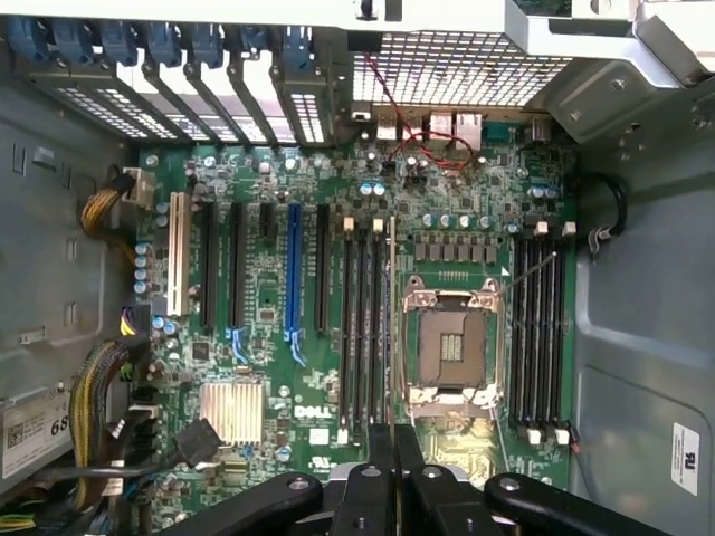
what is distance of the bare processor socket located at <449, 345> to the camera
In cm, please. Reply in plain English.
The bare processor socket located at <449, 345> sits about 32.1 centimetres away.

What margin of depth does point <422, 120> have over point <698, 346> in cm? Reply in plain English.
Around 9.9 centimetres, I think.

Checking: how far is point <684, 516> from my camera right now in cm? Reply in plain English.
Its depth is about 21.4 centimetres.

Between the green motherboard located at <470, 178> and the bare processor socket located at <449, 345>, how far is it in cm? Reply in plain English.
That's roughly 12.4 centimetres.

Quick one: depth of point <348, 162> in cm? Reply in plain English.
I'd say 32.2 centimetres.

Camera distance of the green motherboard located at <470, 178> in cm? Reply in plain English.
About 32.2 centimetres.

